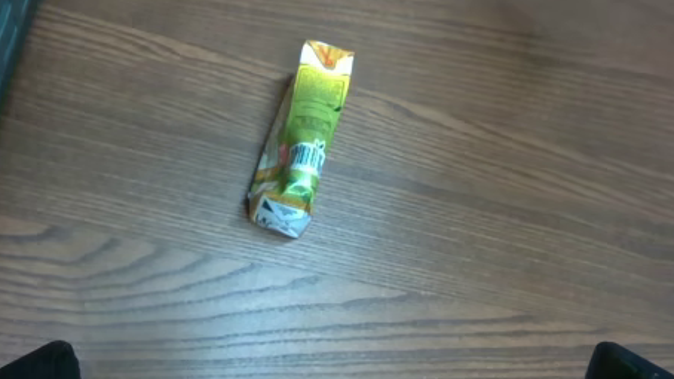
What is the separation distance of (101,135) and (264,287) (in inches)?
6.14

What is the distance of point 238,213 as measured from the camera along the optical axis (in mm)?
345

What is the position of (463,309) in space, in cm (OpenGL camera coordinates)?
(9.8, -9.4, -37.6)

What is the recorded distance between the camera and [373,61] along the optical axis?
0.422 m

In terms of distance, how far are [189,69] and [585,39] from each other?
0.407 m

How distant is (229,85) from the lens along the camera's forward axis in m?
0.374

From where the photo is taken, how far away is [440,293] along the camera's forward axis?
0.373 metres

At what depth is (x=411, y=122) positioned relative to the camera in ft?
1.360

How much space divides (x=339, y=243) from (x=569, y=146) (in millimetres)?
252

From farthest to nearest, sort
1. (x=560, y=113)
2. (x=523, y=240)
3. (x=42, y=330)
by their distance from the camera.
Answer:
1. (x=560, y=113)
2. (x=523, y=240)
3. (x=42, y=330)

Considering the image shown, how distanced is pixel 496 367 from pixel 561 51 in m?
0.323

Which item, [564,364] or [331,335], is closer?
[331,335]

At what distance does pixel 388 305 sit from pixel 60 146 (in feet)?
0.842

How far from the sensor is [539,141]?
17.72 inches

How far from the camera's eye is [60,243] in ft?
0.998

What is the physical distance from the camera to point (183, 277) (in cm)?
32.0

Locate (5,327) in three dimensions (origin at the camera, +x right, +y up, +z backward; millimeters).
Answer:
(-200, -83, -281)

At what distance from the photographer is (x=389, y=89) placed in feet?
1.372

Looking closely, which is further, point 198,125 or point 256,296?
point 198,125

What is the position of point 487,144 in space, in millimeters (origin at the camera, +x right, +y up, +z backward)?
(133, 39, -431)

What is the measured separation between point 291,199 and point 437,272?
0.142 m

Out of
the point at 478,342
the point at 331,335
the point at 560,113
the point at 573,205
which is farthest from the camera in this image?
the point at 560,113

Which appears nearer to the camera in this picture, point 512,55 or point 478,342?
point 478,342
